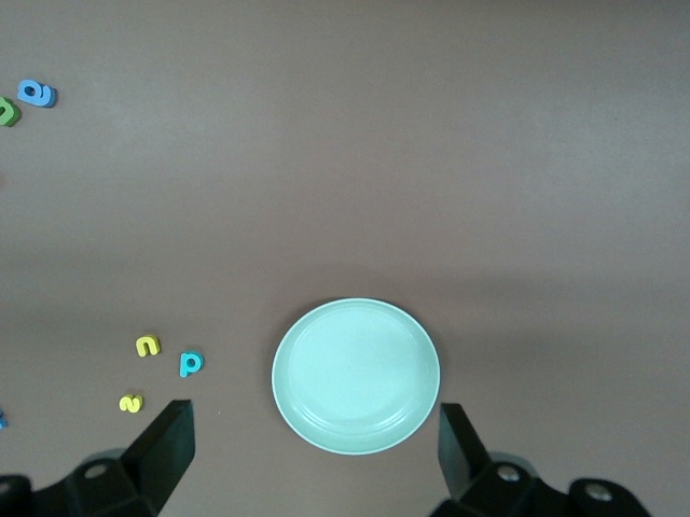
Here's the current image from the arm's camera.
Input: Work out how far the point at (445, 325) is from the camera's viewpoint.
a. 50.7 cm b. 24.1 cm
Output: a
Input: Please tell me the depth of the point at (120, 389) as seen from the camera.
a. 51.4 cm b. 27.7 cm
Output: a
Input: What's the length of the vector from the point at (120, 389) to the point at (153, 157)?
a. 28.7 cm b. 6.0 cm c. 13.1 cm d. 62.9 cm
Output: a
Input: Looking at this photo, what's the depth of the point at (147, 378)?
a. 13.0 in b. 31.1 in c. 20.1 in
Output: c
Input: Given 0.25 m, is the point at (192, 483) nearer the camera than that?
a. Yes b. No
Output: b
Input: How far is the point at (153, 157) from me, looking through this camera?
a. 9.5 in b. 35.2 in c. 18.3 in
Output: c
